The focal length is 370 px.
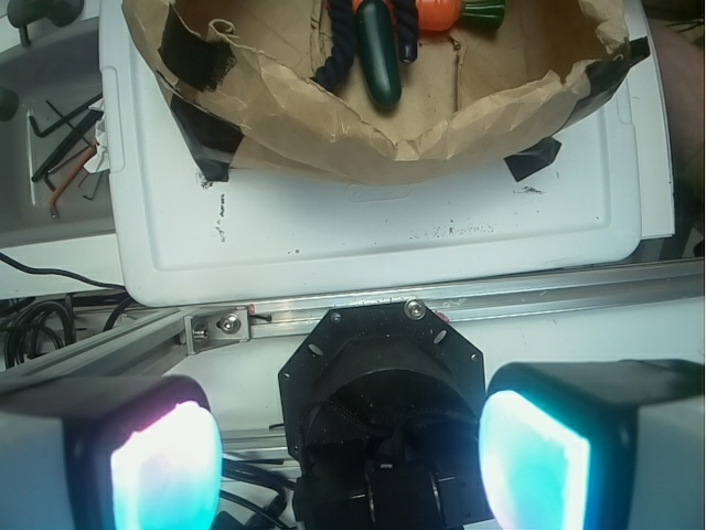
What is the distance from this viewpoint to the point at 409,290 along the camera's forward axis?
0.972 feet

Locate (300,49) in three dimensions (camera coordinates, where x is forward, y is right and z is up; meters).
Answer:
(0.275, -0.027, 0.171)

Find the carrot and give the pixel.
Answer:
[438, 12]

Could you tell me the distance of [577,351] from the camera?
29.4 cm

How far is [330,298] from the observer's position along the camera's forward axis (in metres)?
0.300

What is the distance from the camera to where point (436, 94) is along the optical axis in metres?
0.283

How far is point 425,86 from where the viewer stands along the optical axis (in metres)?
0.284

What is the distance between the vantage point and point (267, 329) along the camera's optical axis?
0.999 ft

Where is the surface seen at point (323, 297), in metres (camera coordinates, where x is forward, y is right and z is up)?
(0.300, -0.010, -0.022)

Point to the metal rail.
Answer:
(495, 299)

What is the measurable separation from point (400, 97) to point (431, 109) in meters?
0.026

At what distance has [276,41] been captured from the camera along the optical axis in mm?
274

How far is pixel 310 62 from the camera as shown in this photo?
27.6cm
